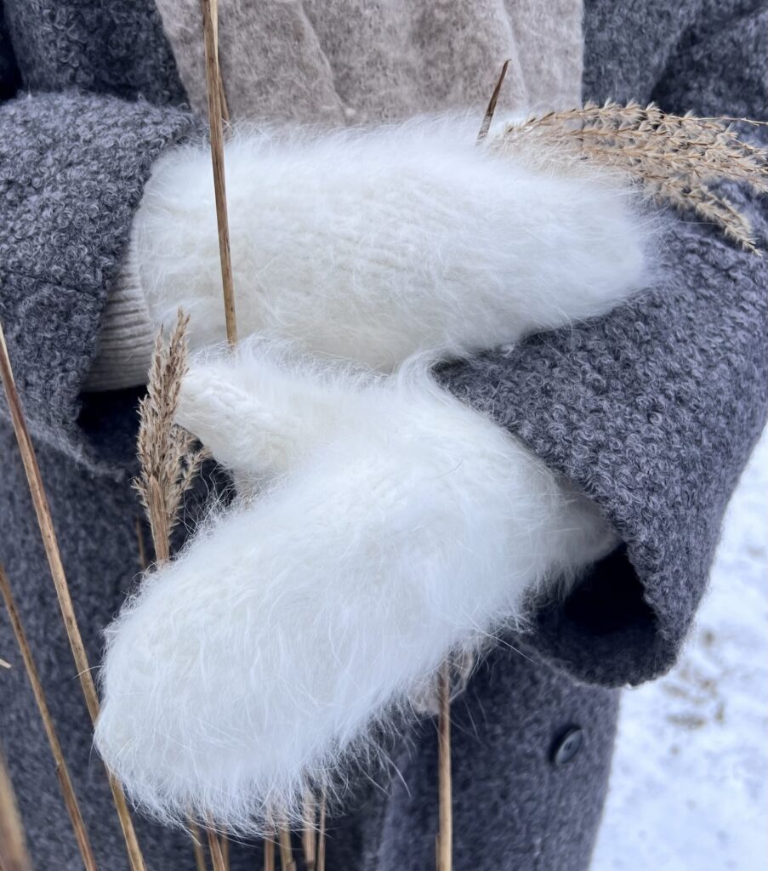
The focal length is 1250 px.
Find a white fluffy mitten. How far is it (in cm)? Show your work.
Pixel: (371, 245)
Edge pixels: (127, 262), (645, 231)
Size in pixels = sqrt((645 - 127)^2 + (262 - 231)^2) = 519 px
True size ≈ 24.3 cm
Depth = focal length * true size / size in pixels = 1250 * 24.3 / 519 = 58.5 cm
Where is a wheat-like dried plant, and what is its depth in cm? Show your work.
Pixel: (165, 440)
Edge pixels: (161, 560), (179, 311)
Size in pixels = sqrt((179 - 161)^2 + (560 - 311)^2) = 250 px
True size ≈ 10.3 cm
Depth = focal length * true size / size in pixels = 1250 * 10.3 / 250 = 51.5 cm
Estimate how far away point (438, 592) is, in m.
0.528
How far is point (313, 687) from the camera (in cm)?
51.7
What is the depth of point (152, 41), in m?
0.677
